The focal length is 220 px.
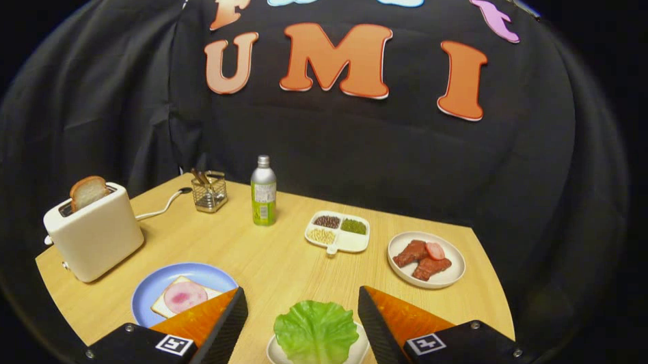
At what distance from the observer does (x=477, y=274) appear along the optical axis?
41.7cm

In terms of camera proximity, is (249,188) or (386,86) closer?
(386,86)

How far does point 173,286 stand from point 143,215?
378 millimetres

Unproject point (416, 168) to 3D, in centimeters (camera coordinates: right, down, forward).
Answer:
(30.8, -5.6, 70.4)

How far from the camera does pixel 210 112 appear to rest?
896 millimetres

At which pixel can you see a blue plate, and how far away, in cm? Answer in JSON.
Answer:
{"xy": [158, 285], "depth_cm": 28.6}

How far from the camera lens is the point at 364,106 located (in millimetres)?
682

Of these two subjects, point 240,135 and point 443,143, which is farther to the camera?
point 240,135

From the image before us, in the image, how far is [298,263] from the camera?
1.451ft

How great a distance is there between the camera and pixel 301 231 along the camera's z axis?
561mm

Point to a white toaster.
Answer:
(93,231)

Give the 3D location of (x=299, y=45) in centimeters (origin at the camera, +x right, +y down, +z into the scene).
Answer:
(-7.5, -56.6, 65.9)

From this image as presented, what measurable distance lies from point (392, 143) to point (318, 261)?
479 mm

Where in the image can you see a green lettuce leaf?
[316,336]

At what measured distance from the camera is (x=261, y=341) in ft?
0.802

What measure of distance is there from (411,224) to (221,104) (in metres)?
0.912

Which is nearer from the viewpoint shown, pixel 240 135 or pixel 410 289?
pixel 410 289

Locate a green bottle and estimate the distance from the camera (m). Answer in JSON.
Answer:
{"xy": [263, 190], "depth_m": 0.530}

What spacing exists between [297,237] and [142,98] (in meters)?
1.122

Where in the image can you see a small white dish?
[279,361]

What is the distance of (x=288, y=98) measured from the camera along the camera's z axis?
0.748 m

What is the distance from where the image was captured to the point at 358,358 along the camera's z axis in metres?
0.214

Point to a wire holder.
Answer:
[209,190]
